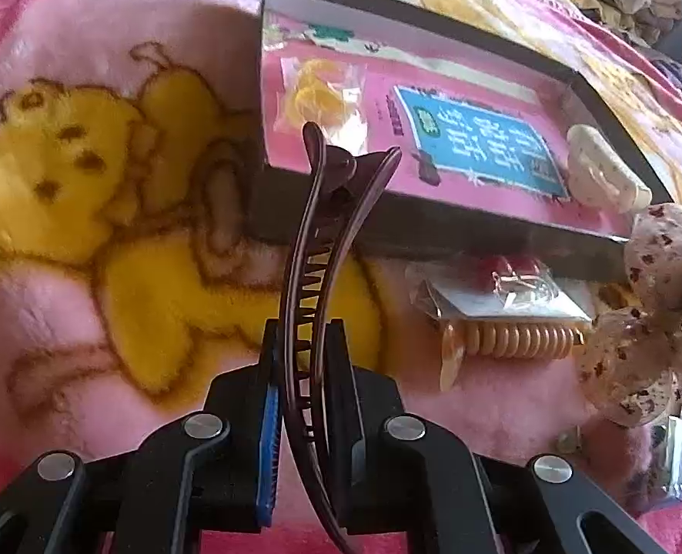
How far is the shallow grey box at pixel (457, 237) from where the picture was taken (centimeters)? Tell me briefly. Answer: It's 20 centimetres away.
